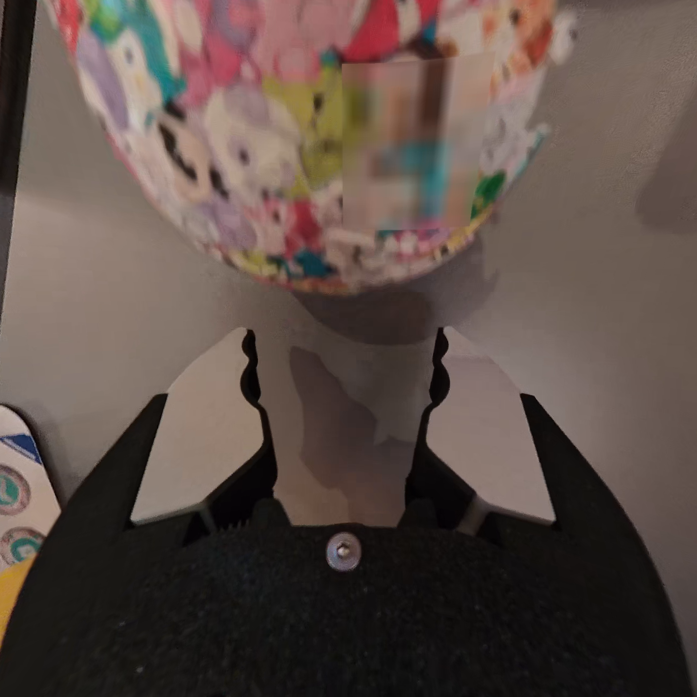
Check the photo: how much farther is the point at 21,418 than the point at 527,367? Report lengths in millimetres. roughly 69mm
Which lies at the greater depth: the point at 667,231 or the point at 23,252? the point at 23,252
is the point at 249,68 behind the point at 436,475 depth-wise nope
